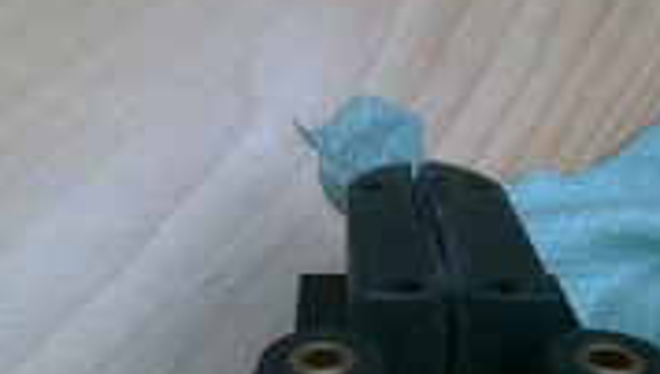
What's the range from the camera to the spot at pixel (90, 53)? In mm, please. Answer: Around 176mm
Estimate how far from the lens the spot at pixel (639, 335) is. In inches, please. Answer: Around 5.7in
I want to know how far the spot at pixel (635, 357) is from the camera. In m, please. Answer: Around 0.072m
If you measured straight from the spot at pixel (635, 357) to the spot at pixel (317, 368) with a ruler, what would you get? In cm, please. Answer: Around 2.9cm
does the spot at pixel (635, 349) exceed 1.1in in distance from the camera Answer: Yes
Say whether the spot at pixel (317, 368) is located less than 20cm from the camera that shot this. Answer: Yes
